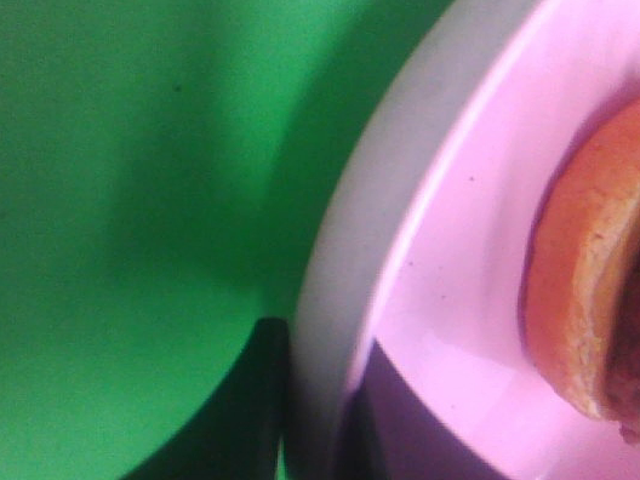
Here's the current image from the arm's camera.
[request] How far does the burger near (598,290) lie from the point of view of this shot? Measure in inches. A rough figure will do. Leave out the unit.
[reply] 6
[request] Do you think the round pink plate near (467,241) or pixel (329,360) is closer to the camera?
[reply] pixel (329,360)
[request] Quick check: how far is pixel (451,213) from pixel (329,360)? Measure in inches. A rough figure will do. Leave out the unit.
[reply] 2
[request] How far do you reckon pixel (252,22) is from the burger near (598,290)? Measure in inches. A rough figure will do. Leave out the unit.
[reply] 4
